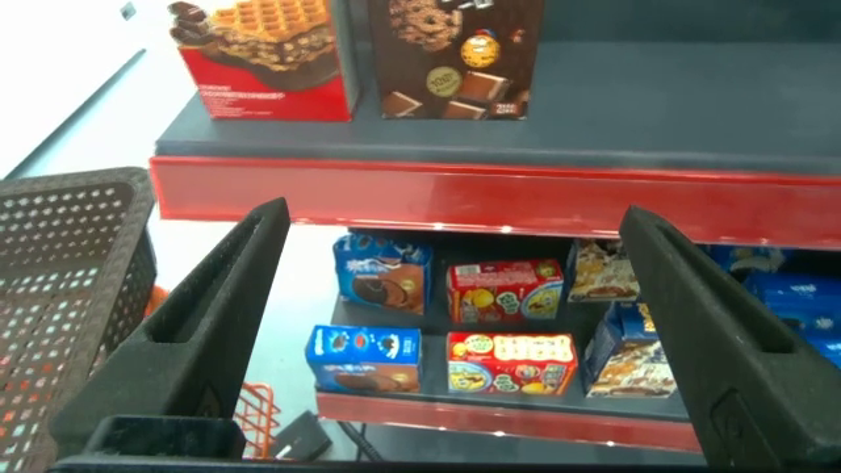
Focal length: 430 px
Find the real distance, not the image one, between the brown perforated cart basket near (76,256) and the orange box near (497,361). [millimeters]
Answer: ~434 millimeters.
What's the distance to the orange box near (497,361) from the camera position? [millimeters]
Answer: ~507 millimeters.
How long is the orange box near (497,361) at its longest point? [millimeters]
Answer: ~151 millimeters.
